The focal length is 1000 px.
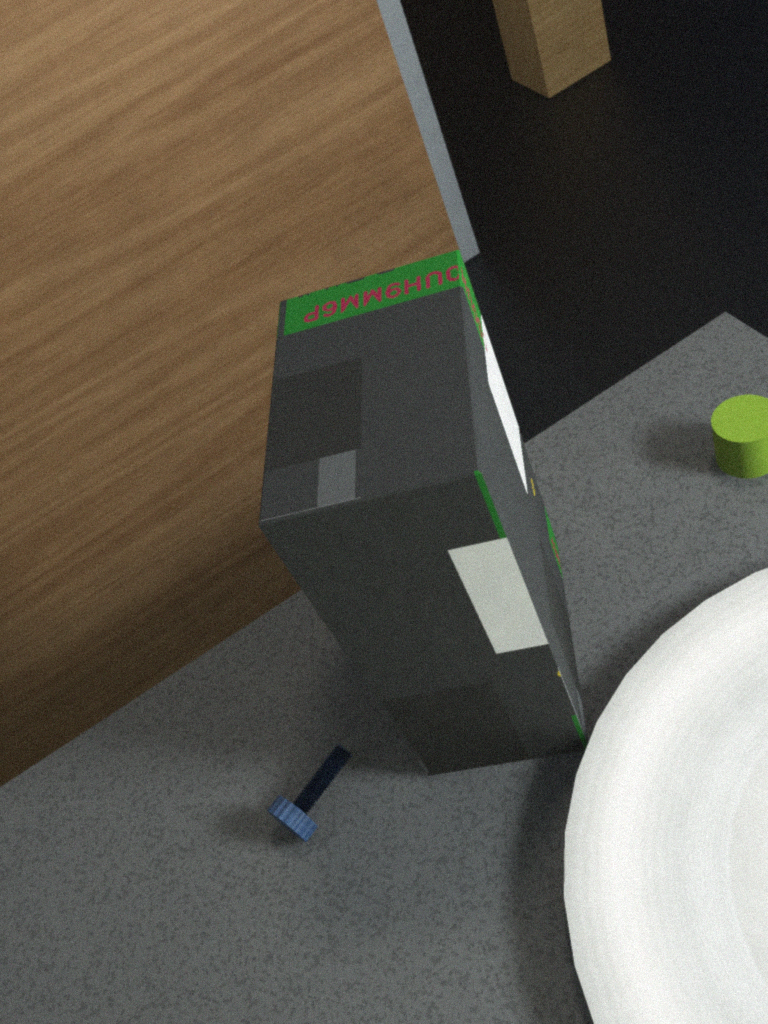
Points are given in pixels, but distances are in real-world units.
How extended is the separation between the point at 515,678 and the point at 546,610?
0.081ft

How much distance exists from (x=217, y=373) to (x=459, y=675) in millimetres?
520

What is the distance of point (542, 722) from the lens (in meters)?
0.352

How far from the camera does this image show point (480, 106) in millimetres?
2045

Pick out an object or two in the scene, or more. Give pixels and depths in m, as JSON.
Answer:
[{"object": "box", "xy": [420, 517], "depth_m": 0.267}]

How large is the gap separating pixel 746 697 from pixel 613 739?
49 mm

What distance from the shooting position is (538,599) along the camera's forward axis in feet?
1.032

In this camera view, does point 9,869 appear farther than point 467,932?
Yes

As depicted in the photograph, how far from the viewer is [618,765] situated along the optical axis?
13.68 inches

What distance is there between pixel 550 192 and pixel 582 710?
5.109ft

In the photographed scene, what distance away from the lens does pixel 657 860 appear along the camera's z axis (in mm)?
326

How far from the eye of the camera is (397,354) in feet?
0.966

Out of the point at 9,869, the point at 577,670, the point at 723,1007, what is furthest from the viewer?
the point at 9,869

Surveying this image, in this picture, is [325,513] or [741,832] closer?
[325,513]

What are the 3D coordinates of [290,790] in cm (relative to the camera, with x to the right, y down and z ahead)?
(-3.7, 11.2, 39.9)

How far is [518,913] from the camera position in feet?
1.115

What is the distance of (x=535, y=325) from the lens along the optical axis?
1.563 m

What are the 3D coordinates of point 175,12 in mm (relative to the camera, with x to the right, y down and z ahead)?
(-131, -315, 628)
